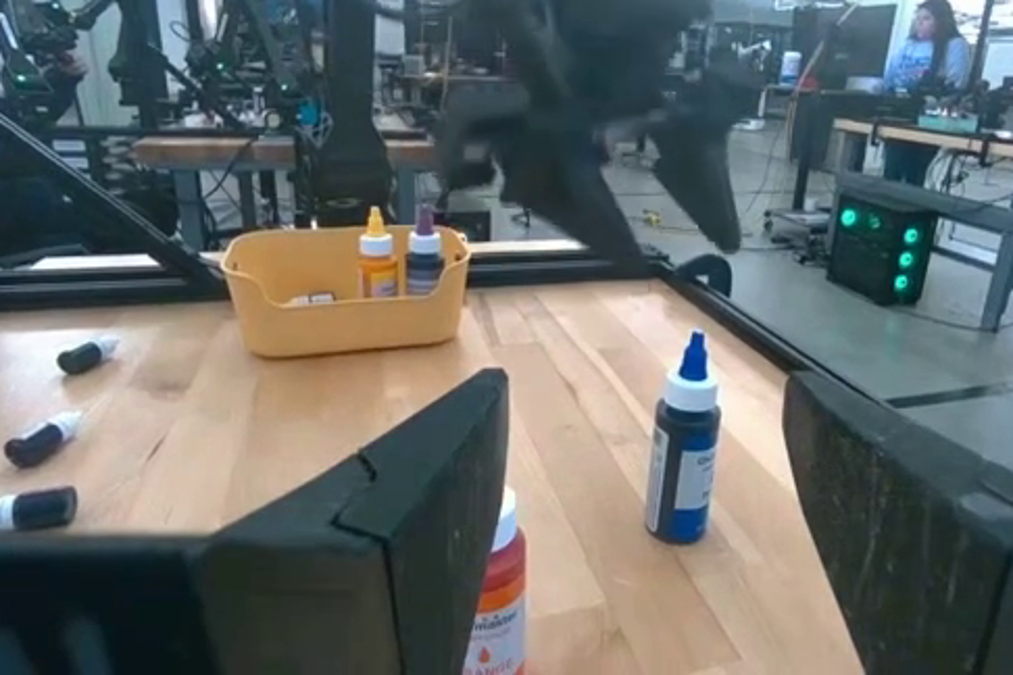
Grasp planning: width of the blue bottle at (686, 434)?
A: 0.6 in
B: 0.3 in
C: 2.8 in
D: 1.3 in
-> D
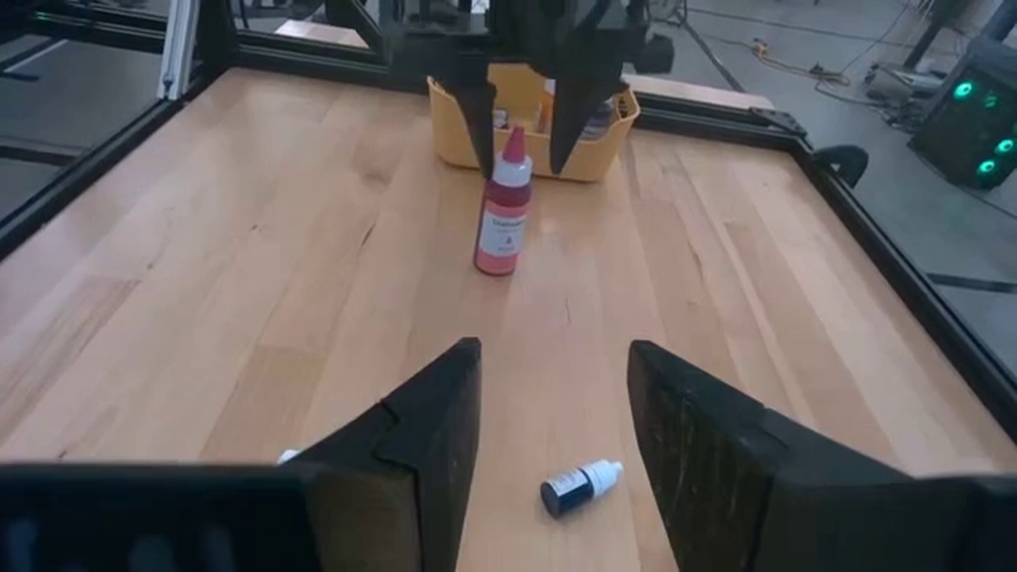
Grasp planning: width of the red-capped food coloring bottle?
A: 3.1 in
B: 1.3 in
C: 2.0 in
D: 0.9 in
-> B
